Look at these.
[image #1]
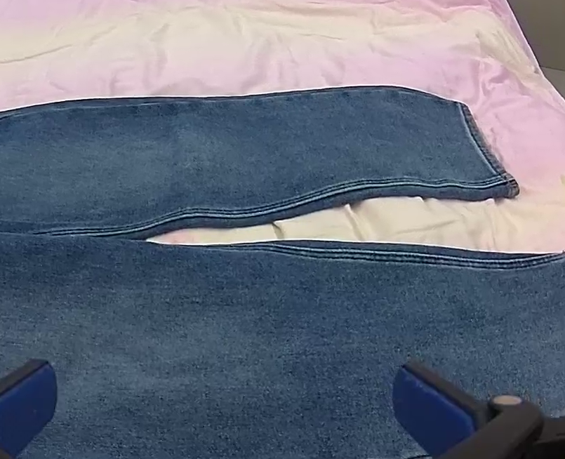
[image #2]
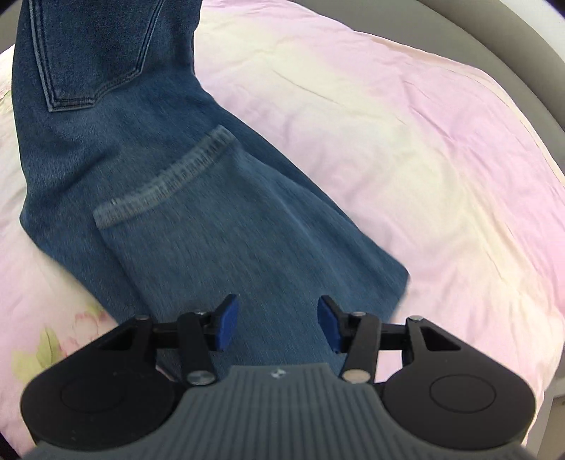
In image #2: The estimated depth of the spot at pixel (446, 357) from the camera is 5.8 centimeters.
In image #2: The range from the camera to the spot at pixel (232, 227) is 20.5 centimeters.
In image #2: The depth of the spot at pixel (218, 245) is 19.6 centimeters.
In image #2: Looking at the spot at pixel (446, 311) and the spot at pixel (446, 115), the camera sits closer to the spot at pixel (446, 311).
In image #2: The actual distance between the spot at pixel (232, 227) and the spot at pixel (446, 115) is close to 44.1 centimeters.
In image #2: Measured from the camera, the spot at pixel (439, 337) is 7.3 centimeters away.
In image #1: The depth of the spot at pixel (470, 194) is 51.0 centimeters.
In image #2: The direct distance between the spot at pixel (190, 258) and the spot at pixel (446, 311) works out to 24.9 centimeters.
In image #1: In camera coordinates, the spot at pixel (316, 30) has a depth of 75.6 centimeters.
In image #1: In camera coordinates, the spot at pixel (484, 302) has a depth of 39.3 centimeters.
